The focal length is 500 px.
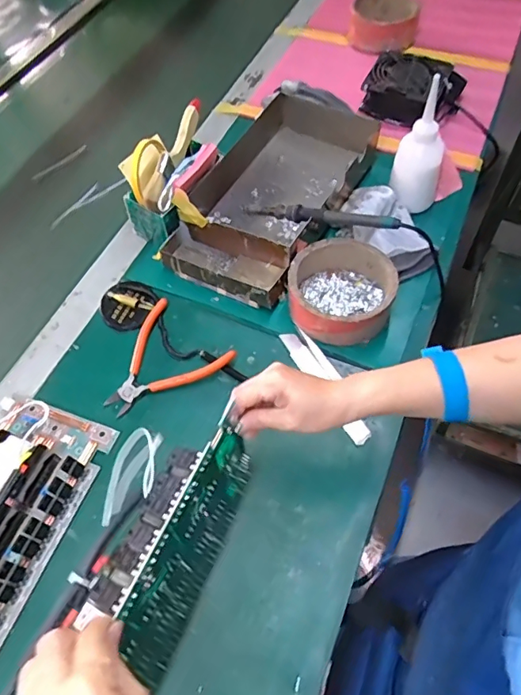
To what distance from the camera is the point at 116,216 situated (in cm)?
67.5

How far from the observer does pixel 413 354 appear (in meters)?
0.578

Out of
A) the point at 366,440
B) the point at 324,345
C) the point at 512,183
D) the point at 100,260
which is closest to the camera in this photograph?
the point at 366,440

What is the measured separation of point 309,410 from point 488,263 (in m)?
1.059

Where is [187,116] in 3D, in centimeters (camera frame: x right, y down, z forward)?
(-9.9, -31.1, 66.9)

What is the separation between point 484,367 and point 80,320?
0.457 m

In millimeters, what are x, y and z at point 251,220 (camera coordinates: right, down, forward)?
(-12, -171, 666)

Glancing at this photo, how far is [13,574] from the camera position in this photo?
0.447m

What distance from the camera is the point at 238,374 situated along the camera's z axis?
565 millimetres

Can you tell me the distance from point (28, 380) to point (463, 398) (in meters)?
0.469

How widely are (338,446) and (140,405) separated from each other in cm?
22.2

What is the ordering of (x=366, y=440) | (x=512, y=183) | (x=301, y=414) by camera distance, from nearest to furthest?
(x=301, y=414)
(x=366, y=440)
(x=512, y=183)

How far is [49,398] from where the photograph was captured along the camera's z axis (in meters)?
0.560

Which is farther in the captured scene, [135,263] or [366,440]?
[135,263]

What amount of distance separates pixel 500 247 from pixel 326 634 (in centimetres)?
113.1

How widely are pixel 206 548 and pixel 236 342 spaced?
0.801 feet

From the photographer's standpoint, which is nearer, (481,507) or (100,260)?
(100,260)

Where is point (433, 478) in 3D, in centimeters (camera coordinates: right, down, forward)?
(40.8, 30.9, 117.1)

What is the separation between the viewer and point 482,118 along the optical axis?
2.550 ft

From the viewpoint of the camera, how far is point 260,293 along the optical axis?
0.582 metres

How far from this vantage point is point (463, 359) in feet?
1.315

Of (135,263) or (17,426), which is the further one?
(135,263)

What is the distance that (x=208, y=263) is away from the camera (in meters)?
0.641
